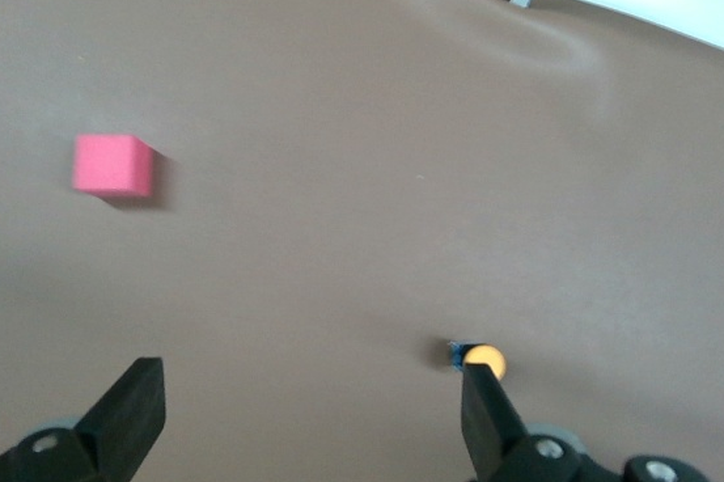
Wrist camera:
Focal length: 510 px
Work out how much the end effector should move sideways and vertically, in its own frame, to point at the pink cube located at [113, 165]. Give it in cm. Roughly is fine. The gripper should go 23 cm to the left and 6 cm up.
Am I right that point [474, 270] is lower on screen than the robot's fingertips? No.
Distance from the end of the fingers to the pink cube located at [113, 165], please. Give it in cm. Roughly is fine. Distance is 44 cm.
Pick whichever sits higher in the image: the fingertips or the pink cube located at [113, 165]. In the image, the pink cube located at [113, 165] appears higher than the fingertips.
